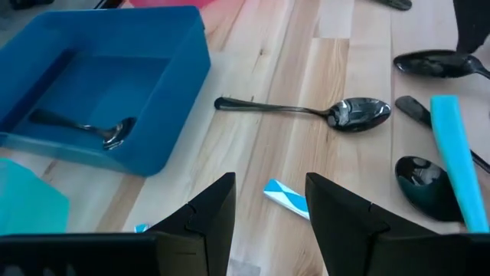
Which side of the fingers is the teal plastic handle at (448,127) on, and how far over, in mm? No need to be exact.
right: 148 mm
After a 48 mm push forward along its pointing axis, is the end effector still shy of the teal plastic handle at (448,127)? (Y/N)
Y
